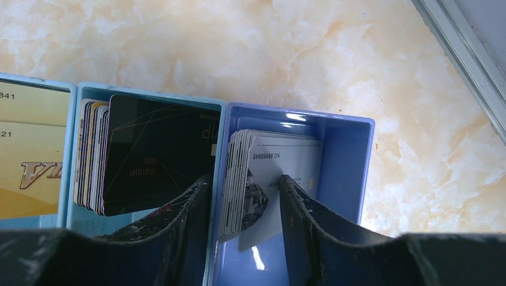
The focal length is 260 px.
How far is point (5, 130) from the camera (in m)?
0.131
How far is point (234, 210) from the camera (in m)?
0.129
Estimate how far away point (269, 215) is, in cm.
14.8
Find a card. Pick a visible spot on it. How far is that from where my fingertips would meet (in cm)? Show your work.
Where the fingertips would meet: pixel (246, 180), depth ≈ 14.9 cm
Card: pixel (32, 142), depth ≈ 13.9 cm
Forward = object depth - fingertip depth = 13.9 - 14.9 = -1.0 cm
Right of the fingertips ≈ -11.6 cm
Down from the fingertips ≈ -2.2 cm
Straight-line distance = sqrt(forward^2 + right^2 + down^2) = sqrt((-1.0)^2 + (-11.6)^2 + (-2.2)^2) = 11.8 cm
